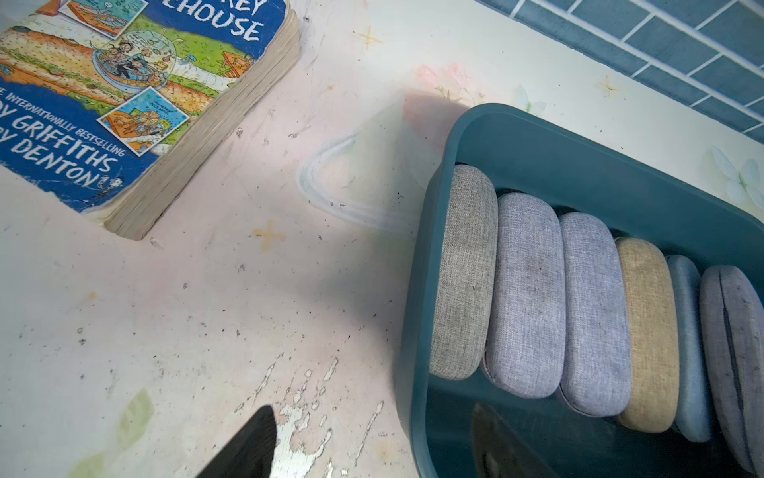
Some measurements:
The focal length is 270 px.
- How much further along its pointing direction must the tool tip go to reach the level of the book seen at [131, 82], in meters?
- 0.143 meters.
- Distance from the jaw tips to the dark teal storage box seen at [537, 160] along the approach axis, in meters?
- 0.172 meters.
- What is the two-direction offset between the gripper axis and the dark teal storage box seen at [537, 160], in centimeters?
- Right 13.7 centimeters and up 5.1 centimeters.
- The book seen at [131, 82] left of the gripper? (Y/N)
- Y.
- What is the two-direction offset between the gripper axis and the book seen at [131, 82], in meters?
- Left 0.160 meters and up 0.102 meters.
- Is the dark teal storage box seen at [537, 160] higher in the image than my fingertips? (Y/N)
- Y.
